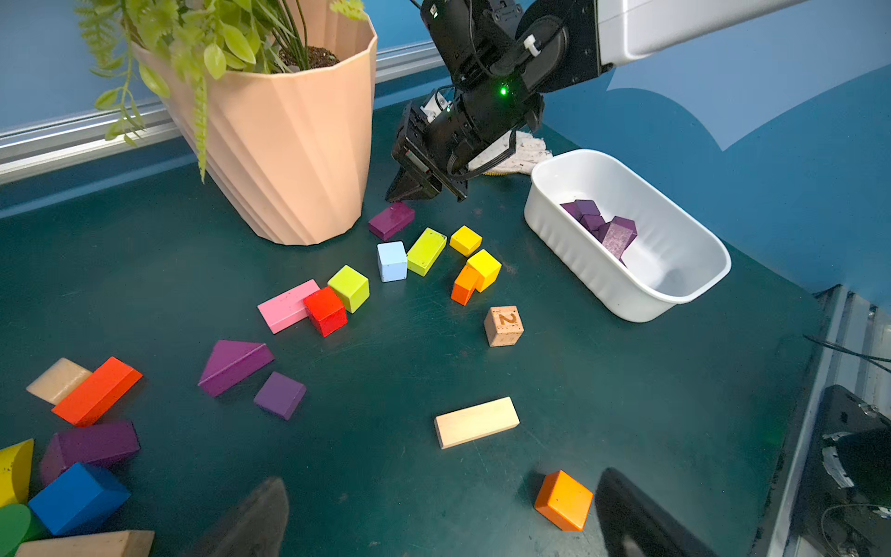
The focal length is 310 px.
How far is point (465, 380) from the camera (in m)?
0.313
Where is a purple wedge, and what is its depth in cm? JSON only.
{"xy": [233, 363], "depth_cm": 26.4}
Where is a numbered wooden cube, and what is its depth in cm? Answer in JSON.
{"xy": [503, 326], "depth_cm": 31.9}
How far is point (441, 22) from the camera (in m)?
0.256
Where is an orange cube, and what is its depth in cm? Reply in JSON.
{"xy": [563, 501], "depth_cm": 24.2}
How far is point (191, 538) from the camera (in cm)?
22.2
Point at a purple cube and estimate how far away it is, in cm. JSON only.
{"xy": [280, 394], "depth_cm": 26.7}
